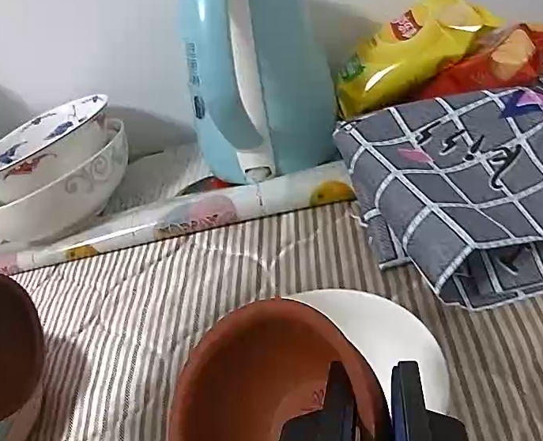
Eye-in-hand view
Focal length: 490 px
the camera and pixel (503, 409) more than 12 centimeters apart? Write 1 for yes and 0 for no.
1
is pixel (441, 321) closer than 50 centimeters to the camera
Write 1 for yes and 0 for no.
1
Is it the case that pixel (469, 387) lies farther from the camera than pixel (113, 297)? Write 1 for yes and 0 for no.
0
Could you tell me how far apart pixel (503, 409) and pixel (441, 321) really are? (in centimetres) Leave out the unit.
7.6
